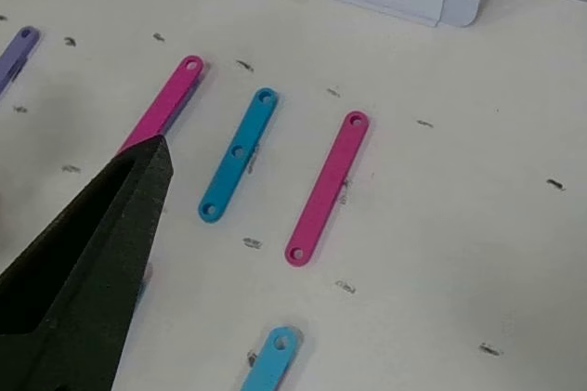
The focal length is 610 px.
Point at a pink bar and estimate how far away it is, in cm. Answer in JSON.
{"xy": [317, 211], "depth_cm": 44.0}
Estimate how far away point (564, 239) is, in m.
0.417
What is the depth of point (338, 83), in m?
0.493
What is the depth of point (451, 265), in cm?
41.9
